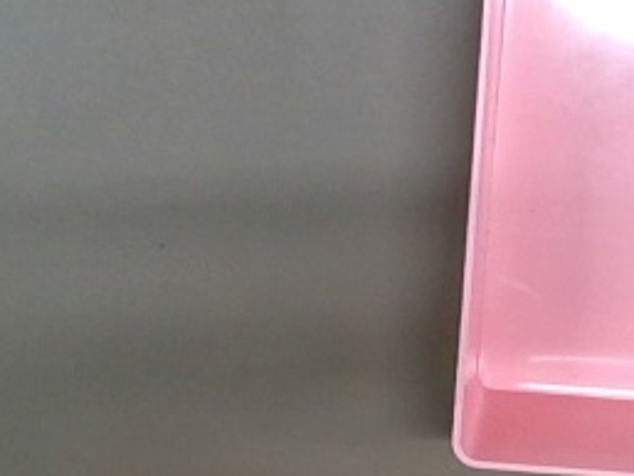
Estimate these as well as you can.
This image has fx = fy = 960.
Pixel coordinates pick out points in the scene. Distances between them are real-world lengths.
I'd like to know the distance between the spot at pixel (627,445) and the spot at pixel (632,18).
Answer:
About 25.6 cm
What's the camera depth reading for the spot at pixel (191,208)?
Answer:
About 63.3 cm
In this picture, how far from the camera is the spot at pixel (146,383)?
Answer:
About 66.3 cm
Is the spot at pixel (260,67) less than 30 cm out from the lens?
Answer:
No
What's the z-distance of the spot at pixel (415,112) from the camera?
Answer:
About 59.3 cm
How far into the scene is the spot at pixel (632,18), counting from the camera?
Answer:
About 55.7 cm
How far away from the viewer does the spot at pixel (627,445) sit?
Answer:
About 54.2 cm
How much distance separates the camera from the spot at pixel (50,297)?
Answer:
About 66.3 cm
